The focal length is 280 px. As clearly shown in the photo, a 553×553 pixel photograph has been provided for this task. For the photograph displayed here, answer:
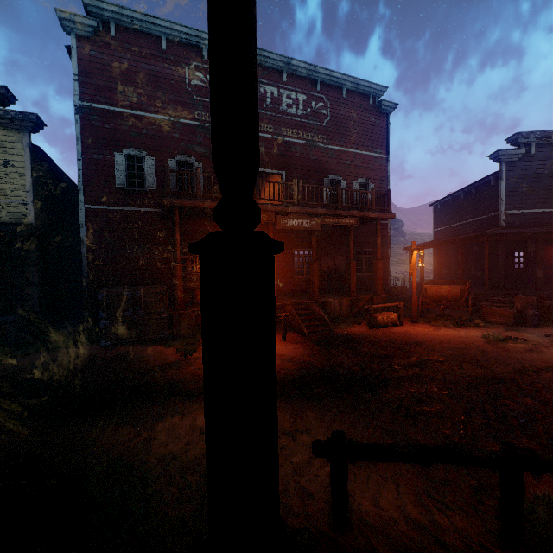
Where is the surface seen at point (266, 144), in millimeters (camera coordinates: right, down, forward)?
(-498, -6609, 13867)

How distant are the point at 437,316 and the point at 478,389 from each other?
25.9 feet

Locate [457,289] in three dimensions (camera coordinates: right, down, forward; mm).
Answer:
(7017, 486, 10719)

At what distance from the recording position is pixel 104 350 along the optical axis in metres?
8.63

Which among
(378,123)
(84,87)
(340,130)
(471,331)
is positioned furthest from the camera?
(378,123)

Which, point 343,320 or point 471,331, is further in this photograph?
point 343,320

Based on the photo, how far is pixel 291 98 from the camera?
1433 cm

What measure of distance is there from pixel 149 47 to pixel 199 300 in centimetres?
1089

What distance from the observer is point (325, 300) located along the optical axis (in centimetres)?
1201

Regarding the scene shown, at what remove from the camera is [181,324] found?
32.2ft

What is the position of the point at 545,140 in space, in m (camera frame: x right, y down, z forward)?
(13.61, -6.88, 13.98)

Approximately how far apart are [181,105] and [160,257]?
22.3 ft

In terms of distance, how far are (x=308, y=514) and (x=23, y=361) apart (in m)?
8.85

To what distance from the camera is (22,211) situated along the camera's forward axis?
10.1 meters

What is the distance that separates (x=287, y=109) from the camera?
14.2 metres

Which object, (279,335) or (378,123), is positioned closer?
(279,335)

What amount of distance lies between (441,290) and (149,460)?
11.2 m

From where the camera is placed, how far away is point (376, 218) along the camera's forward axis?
13.1 metres

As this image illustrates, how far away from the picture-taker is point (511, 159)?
14.2 metres

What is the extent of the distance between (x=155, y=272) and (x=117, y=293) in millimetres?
2944

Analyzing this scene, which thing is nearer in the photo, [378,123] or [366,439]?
[366,439]

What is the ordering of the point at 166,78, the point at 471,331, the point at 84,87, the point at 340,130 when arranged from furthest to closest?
the point at 340,130 > the point at 166,78 > the point at 84,87 > the point at 471,331

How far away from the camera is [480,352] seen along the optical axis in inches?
301
